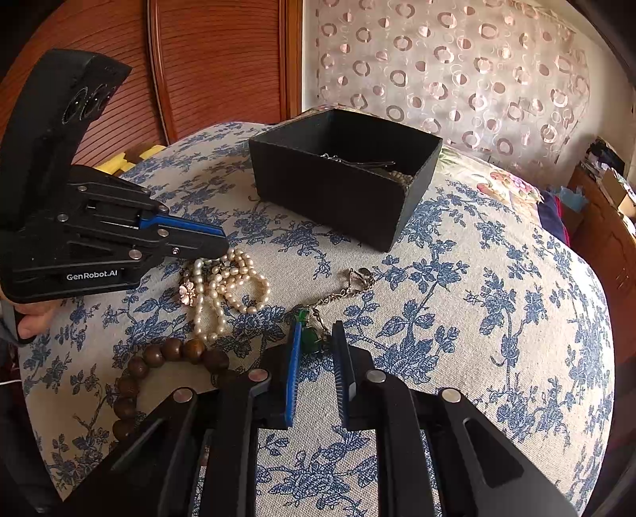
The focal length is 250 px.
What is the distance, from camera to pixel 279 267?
0.160 metres

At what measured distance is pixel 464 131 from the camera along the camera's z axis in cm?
143.0

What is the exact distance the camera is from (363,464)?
0.278 feet

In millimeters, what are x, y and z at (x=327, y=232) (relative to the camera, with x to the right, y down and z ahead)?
(8, -27, 181)

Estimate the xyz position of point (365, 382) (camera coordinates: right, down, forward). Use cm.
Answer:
(1.6, 3.8, 7.5)

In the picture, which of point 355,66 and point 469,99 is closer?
point 469,99

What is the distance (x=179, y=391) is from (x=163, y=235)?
0.084 metres

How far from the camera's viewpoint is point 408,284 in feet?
0.496

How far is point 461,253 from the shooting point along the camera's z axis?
0.170m

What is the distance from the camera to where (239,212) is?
0.646 feet

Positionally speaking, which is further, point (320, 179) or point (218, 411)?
point (320, 179)

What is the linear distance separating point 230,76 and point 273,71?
0.289 metres

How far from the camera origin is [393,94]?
1537 mm

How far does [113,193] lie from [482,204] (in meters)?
0.329

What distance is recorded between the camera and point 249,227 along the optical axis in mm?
185

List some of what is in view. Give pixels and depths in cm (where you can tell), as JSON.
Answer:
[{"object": "wooden headboard", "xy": [199, 60]}, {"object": "green stone", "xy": [312, 338], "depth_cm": 12.3}, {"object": "pearl necklace", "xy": [227, 286]}, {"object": "black open box", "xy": [342, 191], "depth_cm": 15.2}, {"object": "brown wooden bead bracelet", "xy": [157, 362]}]

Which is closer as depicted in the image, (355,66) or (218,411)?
(218,411)

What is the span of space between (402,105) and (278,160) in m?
1.992
